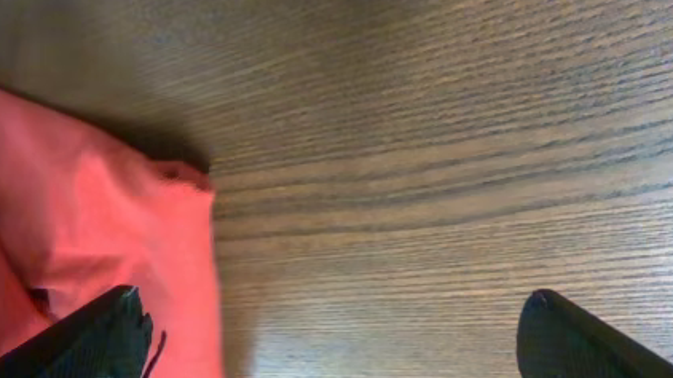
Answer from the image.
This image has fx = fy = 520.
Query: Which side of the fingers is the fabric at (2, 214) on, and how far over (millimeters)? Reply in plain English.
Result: Lining my fingers up with the fabric at (2, 214) takes a sideways move of 140 millimeters left.
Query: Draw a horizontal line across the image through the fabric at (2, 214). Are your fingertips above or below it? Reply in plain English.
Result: The fingertips appear below the fabric at (2, 214) in the image.
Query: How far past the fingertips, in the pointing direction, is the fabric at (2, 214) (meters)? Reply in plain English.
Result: Along where the gripper points, the separation between its tips and the fabric at (2, 214) is 0.109 meters.
